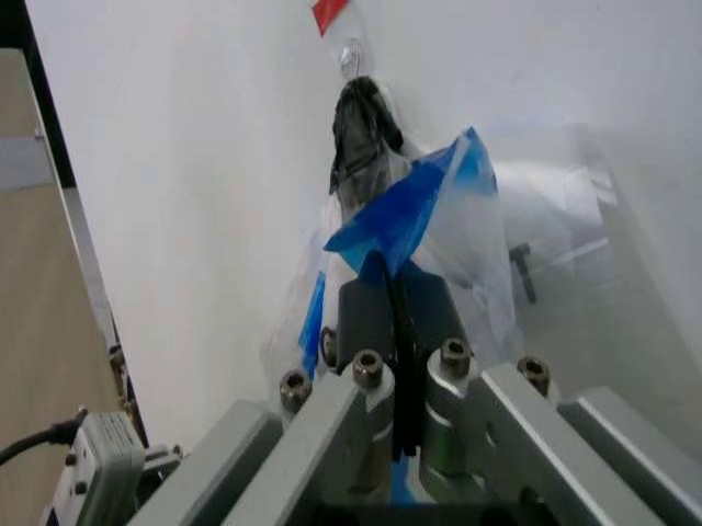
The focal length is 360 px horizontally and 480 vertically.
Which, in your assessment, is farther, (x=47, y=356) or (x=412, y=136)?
(x=47, y=356)

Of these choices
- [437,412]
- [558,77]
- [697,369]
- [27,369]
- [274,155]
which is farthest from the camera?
[27,369]

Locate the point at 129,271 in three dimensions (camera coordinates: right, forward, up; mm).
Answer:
(-449, 736, -10)

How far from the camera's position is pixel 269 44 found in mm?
403

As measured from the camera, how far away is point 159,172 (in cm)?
59.7

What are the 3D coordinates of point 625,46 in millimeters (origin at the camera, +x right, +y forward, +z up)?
(177, 223, 104)

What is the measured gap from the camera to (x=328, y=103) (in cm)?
36.6

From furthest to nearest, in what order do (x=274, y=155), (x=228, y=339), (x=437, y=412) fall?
(x=228, y=339), (x=274, y=155), (x=437, y=412)

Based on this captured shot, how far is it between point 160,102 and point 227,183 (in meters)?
0.186

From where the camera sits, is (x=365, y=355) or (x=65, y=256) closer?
(x=365, y=355)

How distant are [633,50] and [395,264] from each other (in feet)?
0.705

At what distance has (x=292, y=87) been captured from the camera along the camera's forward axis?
0.392 meters

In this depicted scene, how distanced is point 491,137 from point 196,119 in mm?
411

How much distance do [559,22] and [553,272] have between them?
129mm

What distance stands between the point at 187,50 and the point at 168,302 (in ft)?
1.094

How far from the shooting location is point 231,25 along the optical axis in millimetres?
437

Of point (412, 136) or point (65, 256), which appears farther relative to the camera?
point (65, 256)

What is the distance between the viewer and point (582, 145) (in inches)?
9.17

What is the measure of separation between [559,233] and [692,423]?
10.0 centimetres

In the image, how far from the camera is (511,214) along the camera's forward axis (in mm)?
244

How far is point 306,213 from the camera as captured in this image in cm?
40.7

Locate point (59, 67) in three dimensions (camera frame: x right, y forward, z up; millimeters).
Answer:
(-638, 787, 330)

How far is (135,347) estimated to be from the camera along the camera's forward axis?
0.779m
